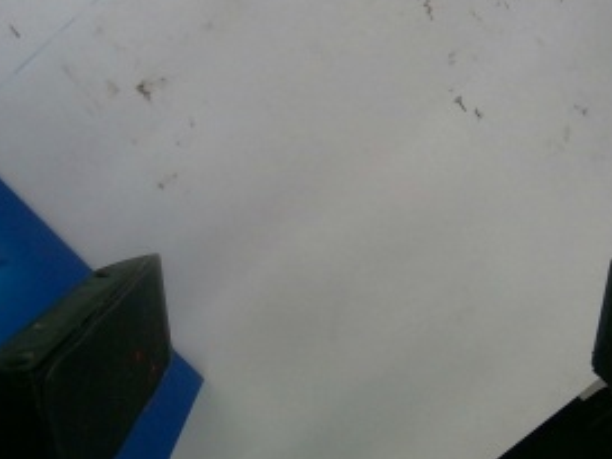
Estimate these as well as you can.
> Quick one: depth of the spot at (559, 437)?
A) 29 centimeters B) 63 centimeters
A)
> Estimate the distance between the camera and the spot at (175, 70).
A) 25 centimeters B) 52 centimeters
A)
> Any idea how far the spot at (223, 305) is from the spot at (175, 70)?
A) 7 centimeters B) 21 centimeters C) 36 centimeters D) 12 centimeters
D)
